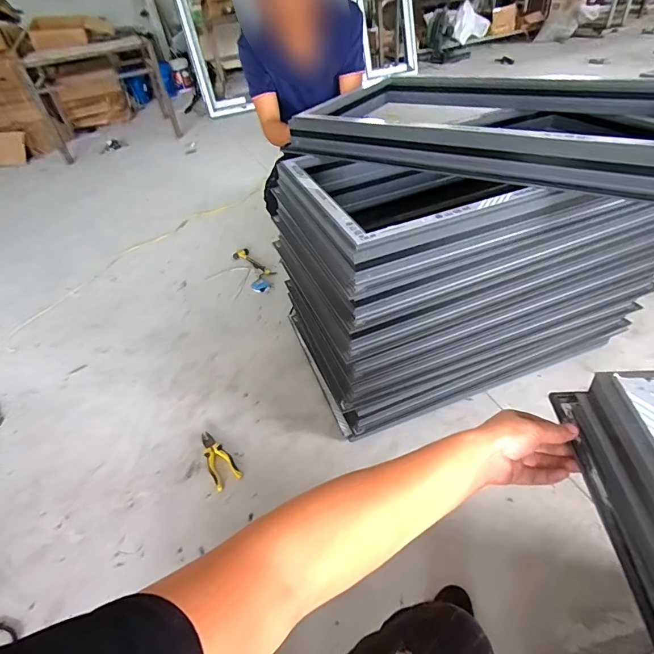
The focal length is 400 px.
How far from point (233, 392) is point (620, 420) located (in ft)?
3.583

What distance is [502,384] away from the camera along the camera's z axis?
3.836ft

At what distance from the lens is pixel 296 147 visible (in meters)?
1.077

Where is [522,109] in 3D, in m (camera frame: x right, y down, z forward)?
(0.564, -0.629, 1.165)

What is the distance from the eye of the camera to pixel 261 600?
0.259 meters

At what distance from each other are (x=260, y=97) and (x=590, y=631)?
5.493 feet

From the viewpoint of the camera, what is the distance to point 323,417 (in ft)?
4.006

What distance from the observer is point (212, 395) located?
1.305m

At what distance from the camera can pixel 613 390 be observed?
40.9 centimetres

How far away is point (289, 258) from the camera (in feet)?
3.781

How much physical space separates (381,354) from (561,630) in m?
0.629

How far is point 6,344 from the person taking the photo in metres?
1.474

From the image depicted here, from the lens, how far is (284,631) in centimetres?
27.7

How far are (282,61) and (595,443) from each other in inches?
54.46

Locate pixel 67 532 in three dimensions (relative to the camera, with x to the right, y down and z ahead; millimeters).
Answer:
(-648, 513, 1007)

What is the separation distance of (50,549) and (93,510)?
115 mm

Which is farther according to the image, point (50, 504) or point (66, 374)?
point (66, 374)

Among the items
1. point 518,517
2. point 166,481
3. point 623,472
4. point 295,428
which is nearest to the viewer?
point 623,472

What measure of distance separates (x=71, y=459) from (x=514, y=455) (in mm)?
1172

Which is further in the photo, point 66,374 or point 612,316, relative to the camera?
point 66,374

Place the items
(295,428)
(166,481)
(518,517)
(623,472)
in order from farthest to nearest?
(295,428) > (166,481) > (518,517) > (623,472)

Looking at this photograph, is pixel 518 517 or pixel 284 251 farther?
pixel 284 251

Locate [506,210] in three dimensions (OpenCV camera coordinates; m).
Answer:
(0.337, -0.218, 0.756)
